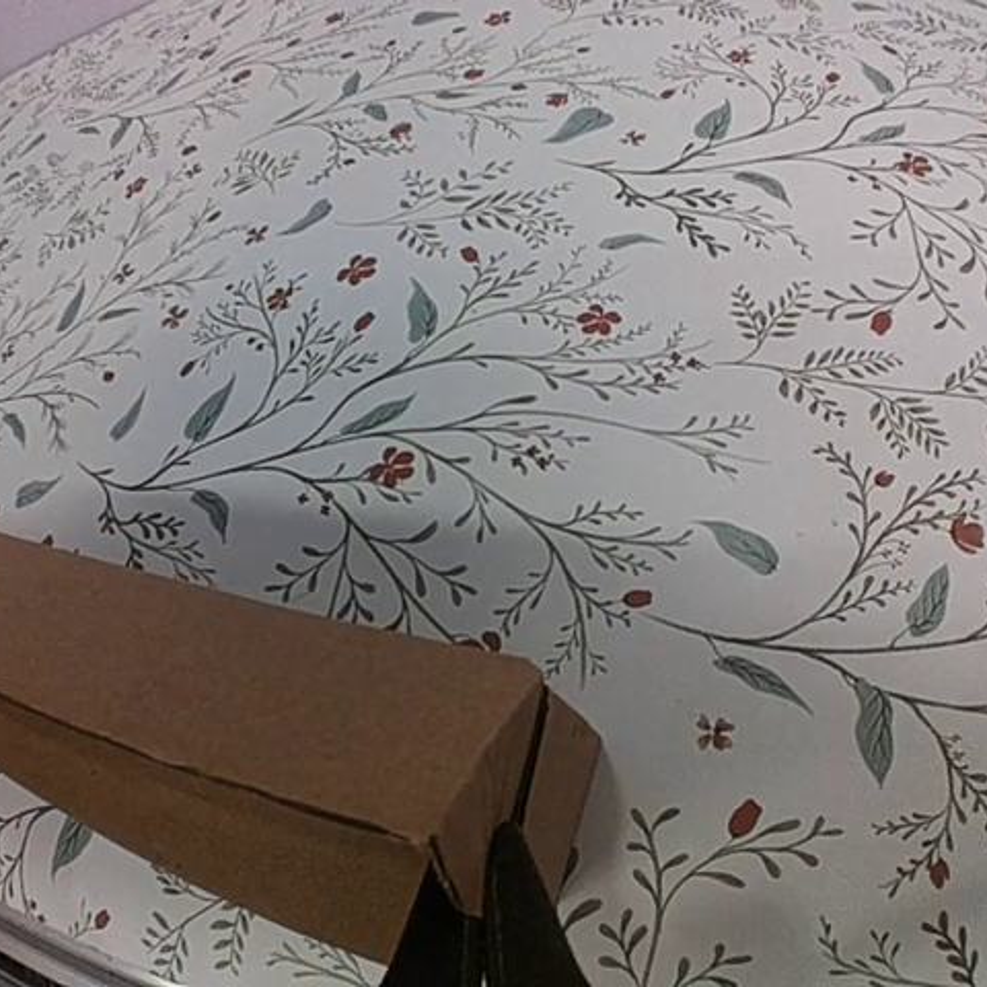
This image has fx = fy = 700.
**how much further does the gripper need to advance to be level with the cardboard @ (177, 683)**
1.6cm

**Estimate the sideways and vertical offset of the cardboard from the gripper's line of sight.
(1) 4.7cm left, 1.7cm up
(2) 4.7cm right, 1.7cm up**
(1) 4.7cm left, 1.7cm up

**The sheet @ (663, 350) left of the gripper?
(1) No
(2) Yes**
(1) No

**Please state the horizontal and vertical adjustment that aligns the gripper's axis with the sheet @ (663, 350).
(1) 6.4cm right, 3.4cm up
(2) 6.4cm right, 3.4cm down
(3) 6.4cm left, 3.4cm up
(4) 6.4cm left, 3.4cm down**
(1) 6.4cm right, 3.4cm up

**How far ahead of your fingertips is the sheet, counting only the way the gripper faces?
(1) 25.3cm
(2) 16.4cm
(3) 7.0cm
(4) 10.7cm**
(2) 16.4cm

